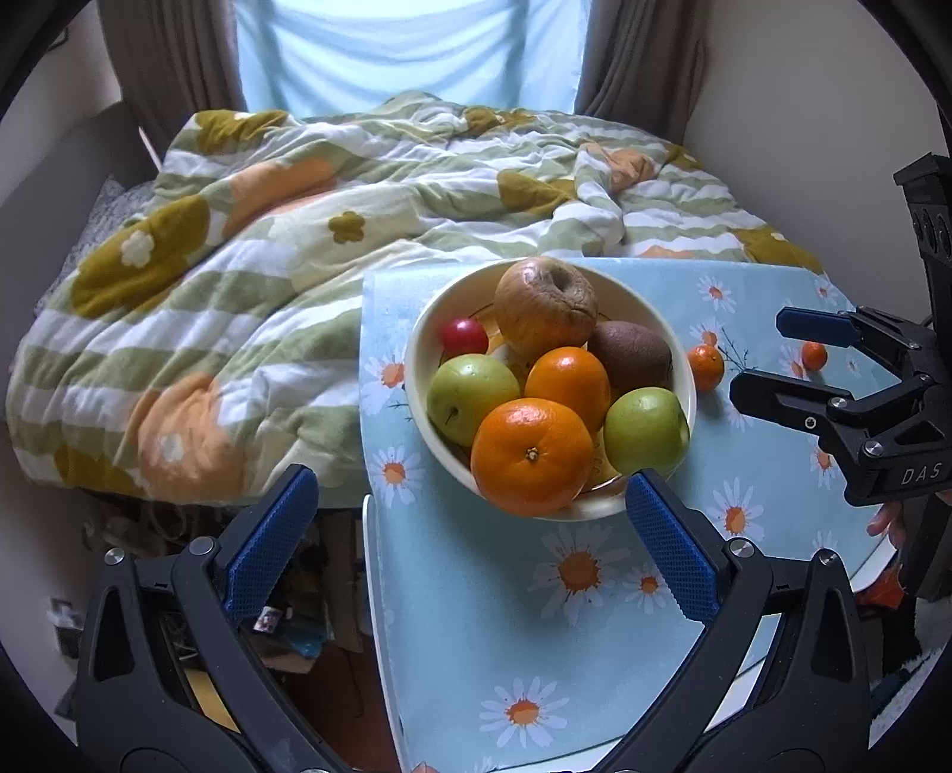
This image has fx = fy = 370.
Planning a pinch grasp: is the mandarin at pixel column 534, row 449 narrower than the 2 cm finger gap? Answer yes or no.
no
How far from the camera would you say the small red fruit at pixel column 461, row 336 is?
Roughly 24.7 cm from the viewpoint.
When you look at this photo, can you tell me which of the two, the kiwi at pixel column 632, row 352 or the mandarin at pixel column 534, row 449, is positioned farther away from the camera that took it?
The kiwi is the more distant one.
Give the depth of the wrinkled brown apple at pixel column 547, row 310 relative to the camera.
It's about 21.6 cm away.
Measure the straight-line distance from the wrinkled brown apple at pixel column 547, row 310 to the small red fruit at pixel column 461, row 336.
It's about 6.2 cm.
